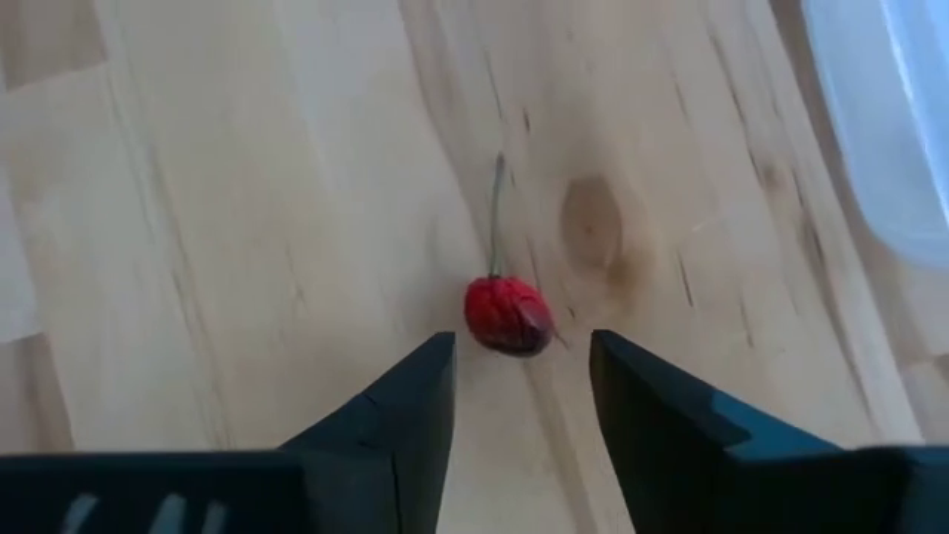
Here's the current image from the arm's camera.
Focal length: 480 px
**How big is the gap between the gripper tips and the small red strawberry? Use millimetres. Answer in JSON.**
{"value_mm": 11}

